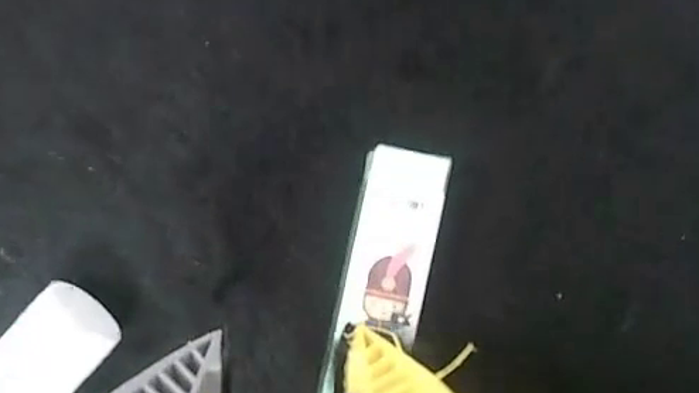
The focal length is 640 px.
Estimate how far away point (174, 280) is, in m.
0.157
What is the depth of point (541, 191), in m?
0.149
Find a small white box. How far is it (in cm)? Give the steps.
Pixel: (405, 183)
Endpoints: (341, 281), (423, 299)
Apparent size = √((423 − 341)² + (299 − 281)²) = 84 px
True size ≈ 1.8 cm
Distance = focal length × true size ÷ apparent size = 640 × 1.8 ÷ 84 = 13.7 cm
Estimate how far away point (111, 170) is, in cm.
15.8
